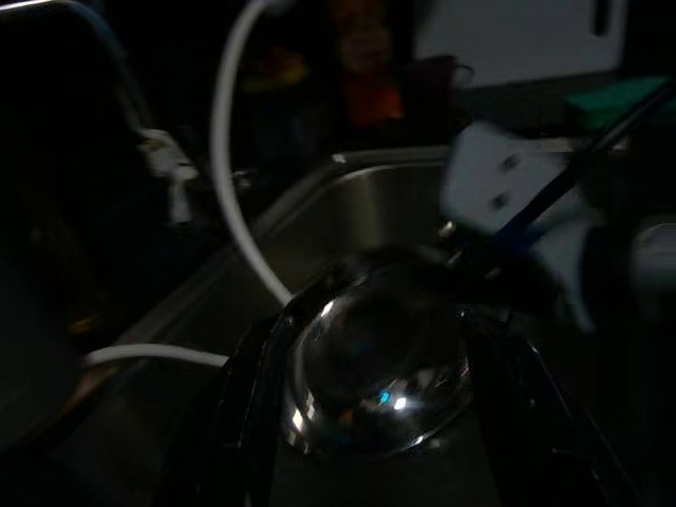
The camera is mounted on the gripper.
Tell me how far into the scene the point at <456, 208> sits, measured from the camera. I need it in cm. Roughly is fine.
Roughly 17 centimetres.
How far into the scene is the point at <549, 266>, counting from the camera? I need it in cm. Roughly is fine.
Roughly 17 centimetres from the viewpoint.
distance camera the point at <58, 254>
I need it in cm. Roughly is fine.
Its depth is about 34 centimetres.
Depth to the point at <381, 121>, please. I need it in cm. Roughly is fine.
The point at <381, 121> sits about 68 centimetres away.
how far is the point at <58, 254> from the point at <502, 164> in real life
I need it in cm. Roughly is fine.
Around 34 centimetres, point to point.
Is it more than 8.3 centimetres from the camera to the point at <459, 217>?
yes
